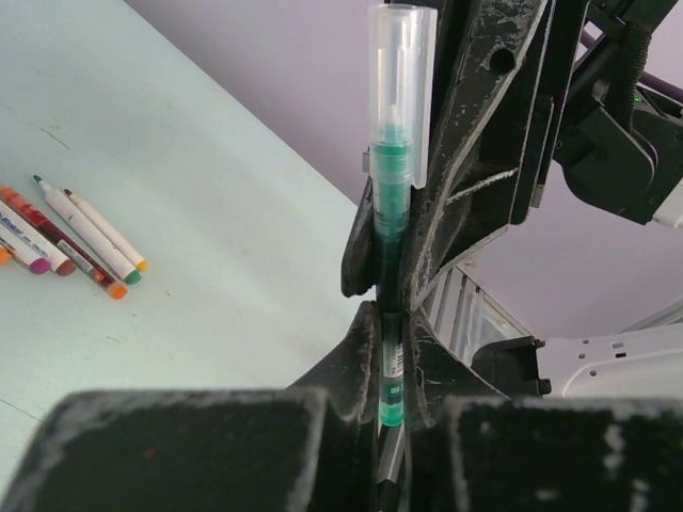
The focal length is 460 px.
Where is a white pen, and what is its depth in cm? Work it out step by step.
Location: (60, 203)
Endpoints: (33, 176), (137, 282)
Size in pixels = sqrt((137 - 33)**2 + (282 - 176)**2) = 148 px
Real size ~ 11.3 cm
Depth = focal length * real size / size in pixels = 460 * 11.3 / 148 = 35.1 cm
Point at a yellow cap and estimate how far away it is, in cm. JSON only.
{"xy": [0, 256], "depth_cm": 30.2}
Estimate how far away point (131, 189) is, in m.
0.410
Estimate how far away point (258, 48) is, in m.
0.603
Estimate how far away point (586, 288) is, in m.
0.697
